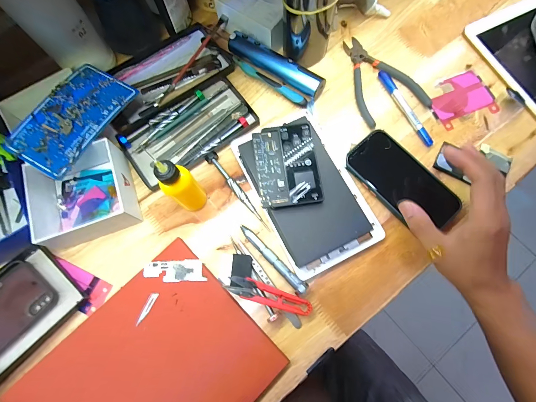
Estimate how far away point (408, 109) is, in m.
0.372
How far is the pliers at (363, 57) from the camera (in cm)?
38.8
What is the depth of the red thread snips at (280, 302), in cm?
30.3
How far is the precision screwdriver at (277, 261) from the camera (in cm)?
31.5
